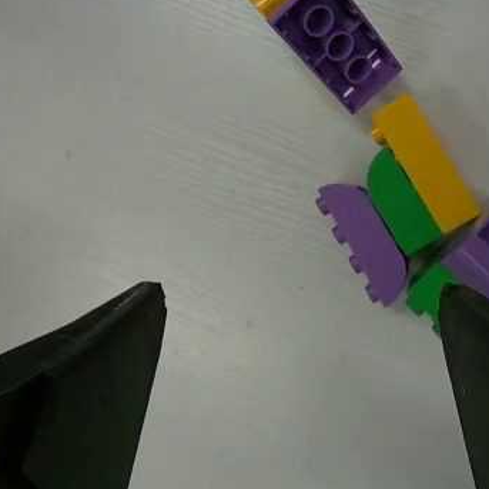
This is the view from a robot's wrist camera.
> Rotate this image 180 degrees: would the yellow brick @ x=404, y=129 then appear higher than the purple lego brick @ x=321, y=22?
Yes
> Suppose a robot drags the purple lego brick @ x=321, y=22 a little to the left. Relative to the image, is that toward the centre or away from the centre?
Toward the centre
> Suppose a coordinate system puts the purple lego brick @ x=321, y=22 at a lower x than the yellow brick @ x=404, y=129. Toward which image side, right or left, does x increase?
Right
